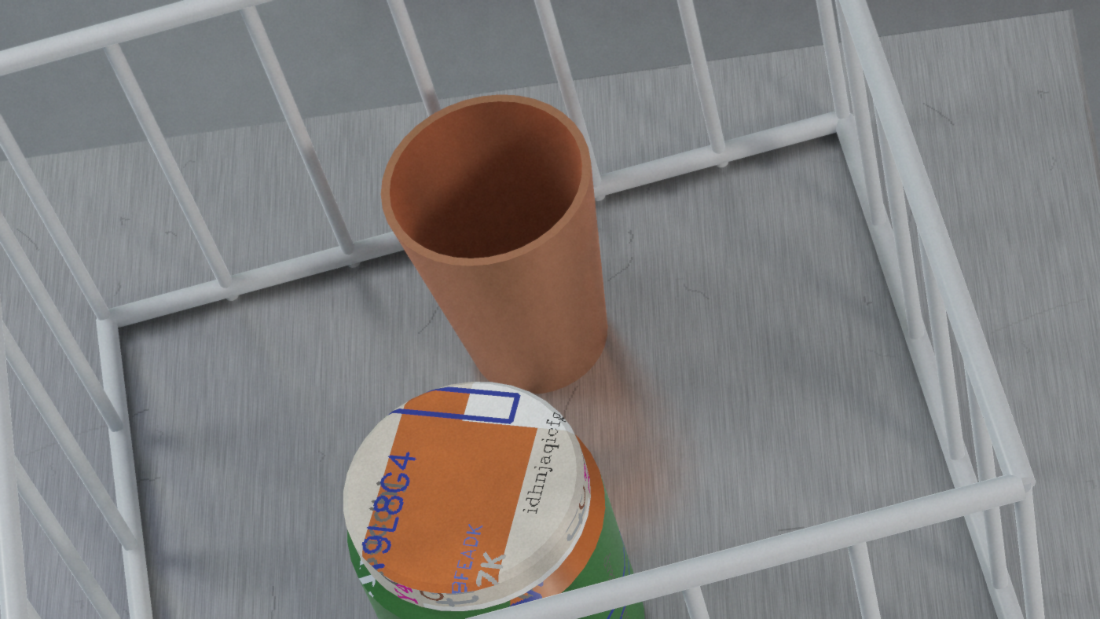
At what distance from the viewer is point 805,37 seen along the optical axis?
1903mm

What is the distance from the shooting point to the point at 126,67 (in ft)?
3.083

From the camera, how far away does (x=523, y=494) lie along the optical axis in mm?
851

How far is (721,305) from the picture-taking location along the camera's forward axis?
1.003 m

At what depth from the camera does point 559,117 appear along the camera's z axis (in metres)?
0.945

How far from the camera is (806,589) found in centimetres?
93.1

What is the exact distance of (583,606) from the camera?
0.767 meters

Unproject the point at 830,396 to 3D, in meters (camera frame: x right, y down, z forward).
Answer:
(0.097, 0.030, 0.973)

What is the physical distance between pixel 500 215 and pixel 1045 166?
0.647ft

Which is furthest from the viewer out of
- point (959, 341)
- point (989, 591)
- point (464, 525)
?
point (989, 591)

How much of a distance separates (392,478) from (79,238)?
264 millimetres

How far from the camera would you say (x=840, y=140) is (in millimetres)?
1028

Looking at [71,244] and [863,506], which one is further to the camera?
[71,244]

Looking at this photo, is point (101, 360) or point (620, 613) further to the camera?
point (101, 360)

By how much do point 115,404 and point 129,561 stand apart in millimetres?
67

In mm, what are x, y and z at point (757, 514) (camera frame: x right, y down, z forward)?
(70, 69, 951)

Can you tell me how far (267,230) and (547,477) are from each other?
0.249 meters
